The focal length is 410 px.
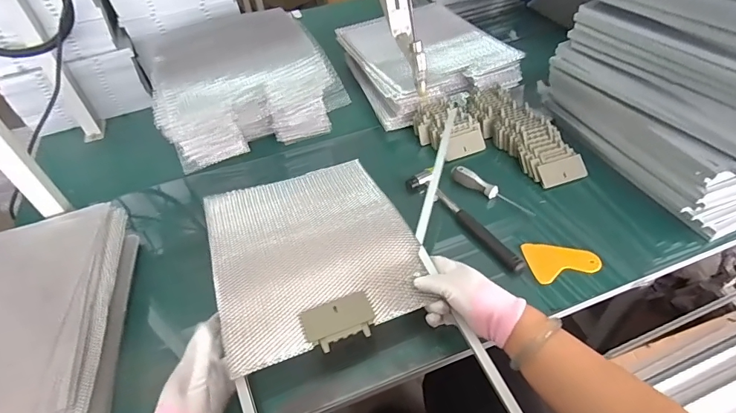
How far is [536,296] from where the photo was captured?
1025 mm

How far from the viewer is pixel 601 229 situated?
2.513 ft

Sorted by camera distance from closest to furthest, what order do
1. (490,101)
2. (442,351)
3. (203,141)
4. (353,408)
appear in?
(442,351)
(203,141)
(490,101)
(353,408)

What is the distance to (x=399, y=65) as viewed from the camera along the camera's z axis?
0.84m

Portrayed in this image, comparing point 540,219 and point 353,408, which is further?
point 353,408

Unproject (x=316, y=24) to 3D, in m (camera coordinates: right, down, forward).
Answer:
(-0.147, -0.518, 1.178)

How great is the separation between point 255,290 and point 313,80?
0.35m

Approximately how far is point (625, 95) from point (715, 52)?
127 millimetres

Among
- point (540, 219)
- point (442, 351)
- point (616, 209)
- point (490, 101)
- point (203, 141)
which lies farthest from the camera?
point (540, 219)

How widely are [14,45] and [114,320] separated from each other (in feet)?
1.98

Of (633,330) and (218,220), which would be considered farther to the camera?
(633,330)

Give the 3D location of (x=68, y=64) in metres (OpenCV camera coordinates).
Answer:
(-0.601, -0.284, 0.828)

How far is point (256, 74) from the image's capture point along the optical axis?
2.244 ft

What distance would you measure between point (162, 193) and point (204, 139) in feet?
1.70

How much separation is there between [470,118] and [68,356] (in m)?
0.72

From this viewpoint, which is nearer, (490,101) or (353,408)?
(490,101)

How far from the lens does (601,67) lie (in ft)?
2.17

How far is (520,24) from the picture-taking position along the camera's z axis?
4.149 feet

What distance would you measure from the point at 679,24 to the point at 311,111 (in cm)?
59.1

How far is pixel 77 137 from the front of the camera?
90.5cm

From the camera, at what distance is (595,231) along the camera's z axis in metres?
0.78

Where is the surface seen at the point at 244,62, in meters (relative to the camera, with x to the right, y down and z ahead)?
(-0.215, -0.250, 0.720)

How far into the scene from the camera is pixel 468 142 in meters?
0.78
